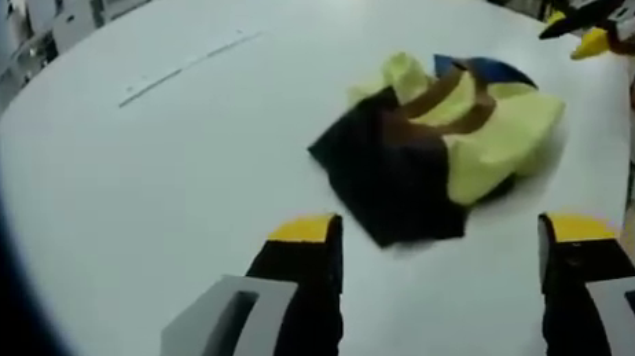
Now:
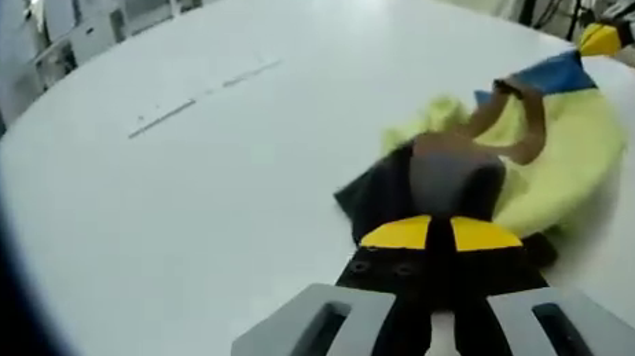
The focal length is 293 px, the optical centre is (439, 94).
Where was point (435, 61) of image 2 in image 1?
[401, 33]
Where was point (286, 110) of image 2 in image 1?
[264, 77]
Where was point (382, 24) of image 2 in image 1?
[354, 0]
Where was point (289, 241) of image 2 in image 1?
[265, 186]
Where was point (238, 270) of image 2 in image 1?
[219, 215]
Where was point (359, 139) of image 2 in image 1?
[329, 99]
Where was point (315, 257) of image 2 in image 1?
[287, 199]
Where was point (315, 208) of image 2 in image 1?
[288, 157]
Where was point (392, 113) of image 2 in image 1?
[359, 77]
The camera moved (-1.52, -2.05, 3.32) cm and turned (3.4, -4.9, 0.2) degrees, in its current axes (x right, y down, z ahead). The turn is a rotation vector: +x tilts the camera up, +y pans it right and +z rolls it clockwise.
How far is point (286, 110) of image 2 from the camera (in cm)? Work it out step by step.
Same point in image 1: (264, 77)
Lens distortion: too large to triangulate
Depth by eye ≈ 31.0 cm
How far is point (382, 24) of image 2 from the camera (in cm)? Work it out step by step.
Same point in image 1: (354, 0)
Lens distortion: too large to triangulate
Depth by eye ≈ 56.0 cm
